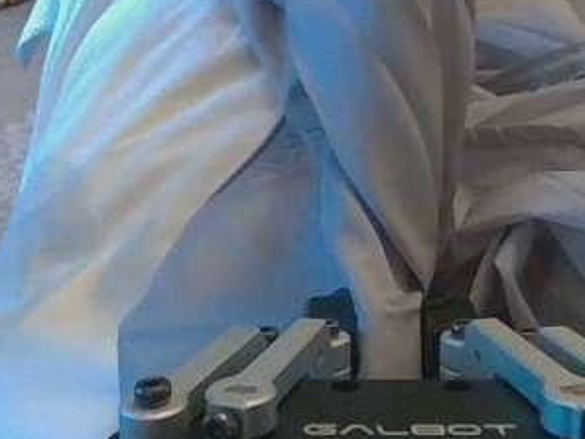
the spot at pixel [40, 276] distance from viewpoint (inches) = 16.1
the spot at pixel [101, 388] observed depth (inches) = 13.3
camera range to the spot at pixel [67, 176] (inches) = 18.0
